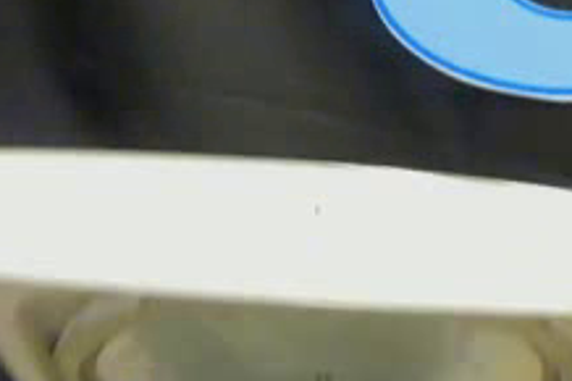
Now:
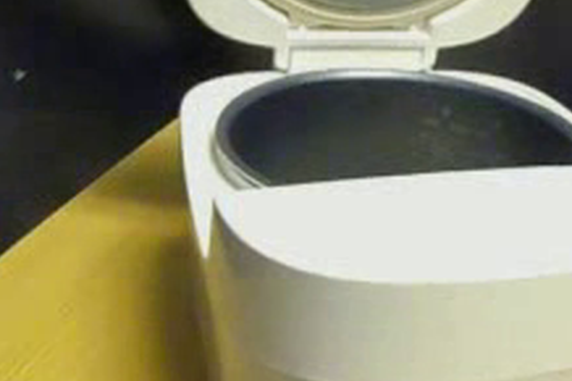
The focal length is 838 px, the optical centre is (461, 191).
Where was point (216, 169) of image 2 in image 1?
out of view
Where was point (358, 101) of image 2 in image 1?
out of view
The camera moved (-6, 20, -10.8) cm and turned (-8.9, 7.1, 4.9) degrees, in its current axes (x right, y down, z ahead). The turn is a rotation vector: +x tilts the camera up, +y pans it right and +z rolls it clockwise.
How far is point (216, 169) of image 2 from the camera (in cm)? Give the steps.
Same point in image 1: out of view, so can't triangulate
Depth ≈ 38.7 cm
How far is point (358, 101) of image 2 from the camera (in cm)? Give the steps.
Same point in image 1: out of view, so can't triangulate
Depth ≈ 50.9 cm
